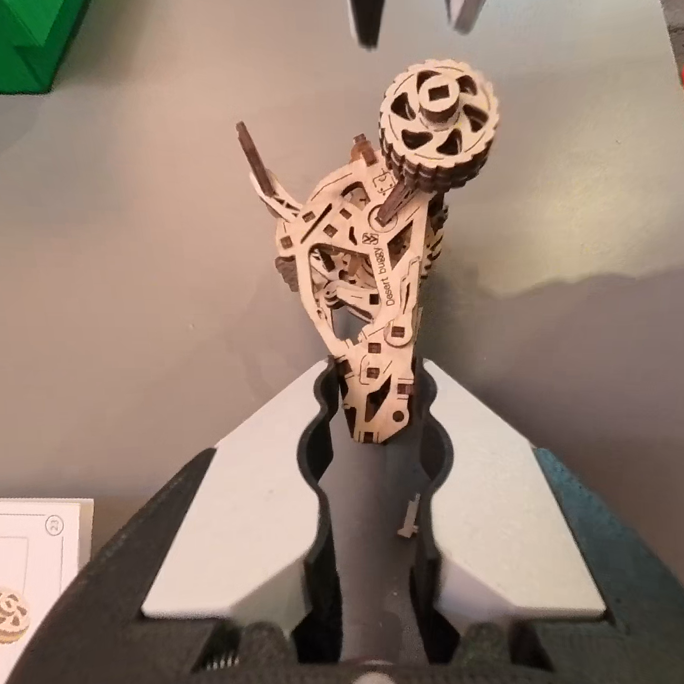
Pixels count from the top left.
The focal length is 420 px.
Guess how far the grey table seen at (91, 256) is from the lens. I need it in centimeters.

22.6 cm.

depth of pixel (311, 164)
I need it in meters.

0.246 m.

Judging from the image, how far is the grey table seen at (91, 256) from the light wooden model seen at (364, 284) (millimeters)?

150 mm.

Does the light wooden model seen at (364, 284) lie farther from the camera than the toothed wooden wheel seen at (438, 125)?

Yes.

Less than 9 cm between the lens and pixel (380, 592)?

No.

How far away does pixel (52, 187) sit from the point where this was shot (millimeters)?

252 mm.

